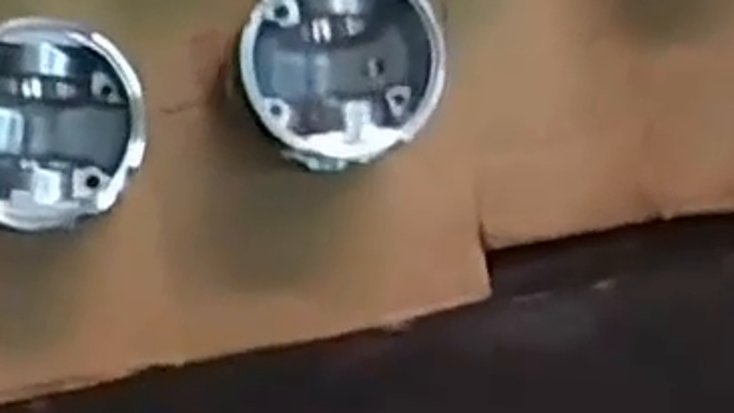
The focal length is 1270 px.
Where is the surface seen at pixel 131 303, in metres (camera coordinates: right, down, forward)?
(-0.142, 0.059, 0.763)

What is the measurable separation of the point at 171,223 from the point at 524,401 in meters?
0.260

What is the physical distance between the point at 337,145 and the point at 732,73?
0.956ft

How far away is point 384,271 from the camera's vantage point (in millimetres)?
772

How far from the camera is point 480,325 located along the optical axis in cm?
85.9

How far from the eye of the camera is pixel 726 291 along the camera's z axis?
2.710ft

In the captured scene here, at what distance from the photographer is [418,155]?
78.0 cm

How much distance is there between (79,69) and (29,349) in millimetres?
182

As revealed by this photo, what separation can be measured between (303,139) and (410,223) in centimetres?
11.4

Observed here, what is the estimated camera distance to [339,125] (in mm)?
712

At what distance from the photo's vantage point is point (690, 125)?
0.835m

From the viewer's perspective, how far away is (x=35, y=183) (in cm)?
67.1

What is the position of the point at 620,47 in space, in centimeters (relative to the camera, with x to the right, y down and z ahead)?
(16.5, -10.5, 84.0)

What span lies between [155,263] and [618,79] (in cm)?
32.3

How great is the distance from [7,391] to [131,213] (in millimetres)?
130

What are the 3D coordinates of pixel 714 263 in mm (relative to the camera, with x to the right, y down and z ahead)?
(224, 36, 845)

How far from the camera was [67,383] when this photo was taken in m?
0.760

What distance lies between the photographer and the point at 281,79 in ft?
2.483
